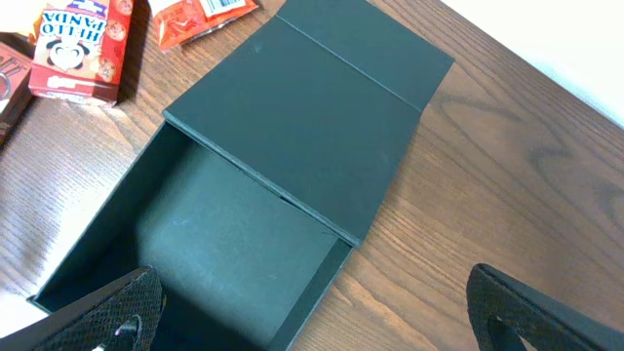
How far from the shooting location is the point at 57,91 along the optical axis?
301 millimetres

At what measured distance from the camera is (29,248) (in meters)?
0.329

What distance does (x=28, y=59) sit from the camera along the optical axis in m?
0.319

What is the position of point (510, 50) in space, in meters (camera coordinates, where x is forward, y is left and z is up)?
(0.378, -0.243, 0.149)

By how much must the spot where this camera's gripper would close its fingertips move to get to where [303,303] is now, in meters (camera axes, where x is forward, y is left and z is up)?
(0.214, 0.005, -0.092)

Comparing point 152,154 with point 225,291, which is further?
point 225,291

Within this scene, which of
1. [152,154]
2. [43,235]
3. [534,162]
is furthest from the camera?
[534,162]

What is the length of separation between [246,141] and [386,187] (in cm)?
13.6

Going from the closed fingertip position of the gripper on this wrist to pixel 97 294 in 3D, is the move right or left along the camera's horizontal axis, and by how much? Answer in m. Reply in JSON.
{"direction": "left", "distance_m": 0.049}

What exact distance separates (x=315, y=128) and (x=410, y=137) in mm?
123

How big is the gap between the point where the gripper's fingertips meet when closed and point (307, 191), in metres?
0.180

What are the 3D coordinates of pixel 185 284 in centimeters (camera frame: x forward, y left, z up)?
(33.5, 13.1, -11.7)

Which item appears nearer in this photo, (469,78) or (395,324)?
(395,324)

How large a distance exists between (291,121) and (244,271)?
0.168 meters

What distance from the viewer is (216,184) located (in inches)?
13.59

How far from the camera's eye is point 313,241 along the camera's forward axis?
1.133 ft

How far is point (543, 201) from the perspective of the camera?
365mm

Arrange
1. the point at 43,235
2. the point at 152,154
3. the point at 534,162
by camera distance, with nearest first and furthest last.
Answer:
the point at 152,154 → the point at 43,235 → the point at 534,162

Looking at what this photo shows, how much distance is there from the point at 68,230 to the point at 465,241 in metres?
0.433

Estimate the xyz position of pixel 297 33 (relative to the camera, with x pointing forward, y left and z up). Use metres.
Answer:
(0.360, 0.013, 0.160)

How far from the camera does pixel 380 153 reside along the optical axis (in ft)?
1.037

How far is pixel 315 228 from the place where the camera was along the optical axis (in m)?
0.347

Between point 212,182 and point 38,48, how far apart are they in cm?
20.8

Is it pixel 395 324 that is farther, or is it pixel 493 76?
pixel 493 76

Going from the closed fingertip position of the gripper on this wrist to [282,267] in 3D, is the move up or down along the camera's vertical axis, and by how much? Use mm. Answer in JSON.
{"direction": "down", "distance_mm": 66}

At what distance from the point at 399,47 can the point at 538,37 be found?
0.157 m

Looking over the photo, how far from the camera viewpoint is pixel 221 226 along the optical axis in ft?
1.121
